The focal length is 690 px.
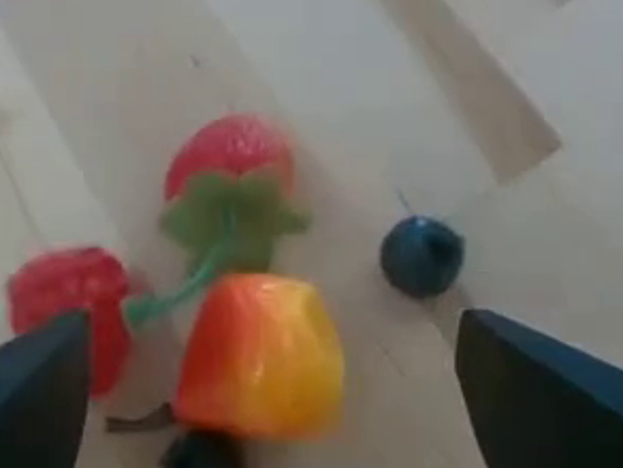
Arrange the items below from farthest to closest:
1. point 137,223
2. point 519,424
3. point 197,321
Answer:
1. point 137,223
2. point 197,321
3. point 519,424

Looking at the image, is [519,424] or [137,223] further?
[137,223]

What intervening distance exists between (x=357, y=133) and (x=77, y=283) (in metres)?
0.07

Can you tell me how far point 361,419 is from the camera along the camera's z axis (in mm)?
132

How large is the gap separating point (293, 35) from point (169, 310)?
0.07m

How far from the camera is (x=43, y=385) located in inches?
3.11

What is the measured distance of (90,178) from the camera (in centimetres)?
14.3

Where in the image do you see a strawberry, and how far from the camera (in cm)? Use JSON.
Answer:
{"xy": [231, 161], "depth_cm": 12.5}

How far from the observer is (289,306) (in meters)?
0.11

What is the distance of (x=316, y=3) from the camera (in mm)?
154

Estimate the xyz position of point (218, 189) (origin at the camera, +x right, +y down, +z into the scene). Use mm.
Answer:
(-17, -8, 123)

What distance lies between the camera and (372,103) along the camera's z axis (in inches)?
5.83

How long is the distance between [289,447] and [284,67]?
0.08 m

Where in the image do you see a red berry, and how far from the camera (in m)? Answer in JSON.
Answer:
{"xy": [71, 291], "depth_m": 0.117}

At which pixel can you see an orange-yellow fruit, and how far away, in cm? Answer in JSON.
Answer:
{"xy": [263, 353], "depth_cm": 10.7}

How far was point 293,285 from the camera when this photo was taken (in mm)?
115

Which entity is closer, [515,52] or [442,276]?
[442,276]

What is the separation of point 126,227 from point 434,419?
0.07 meters

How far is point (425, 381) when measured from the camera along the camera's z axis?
13.4cm

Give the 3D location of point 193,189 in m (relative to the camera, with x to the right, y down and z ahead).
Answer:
(-0.022, -0.008, 0.124)
